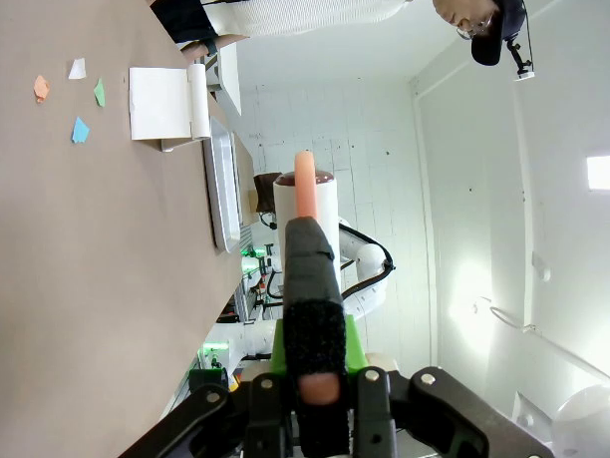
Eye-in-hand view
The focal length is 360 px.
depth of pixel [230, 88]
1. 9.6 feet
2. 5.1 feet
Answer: 2
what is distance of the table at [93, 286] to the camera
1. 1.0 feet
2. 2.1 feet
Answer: 1
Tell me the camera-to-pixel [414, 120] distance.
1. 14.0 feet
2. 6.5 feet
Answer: 1
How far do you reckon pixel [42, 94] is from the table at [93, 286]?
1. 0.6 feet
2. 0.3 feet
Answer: 1
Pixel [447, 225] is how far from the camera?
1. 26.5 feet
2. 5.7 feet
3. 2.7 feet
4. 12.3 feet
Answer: 4
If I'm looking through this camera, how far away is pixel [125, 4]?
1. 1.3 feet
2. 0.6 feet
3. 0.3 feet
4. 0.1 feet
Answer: 1
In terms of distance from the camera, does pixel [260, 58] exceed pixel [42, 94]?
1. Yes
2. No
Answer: 1
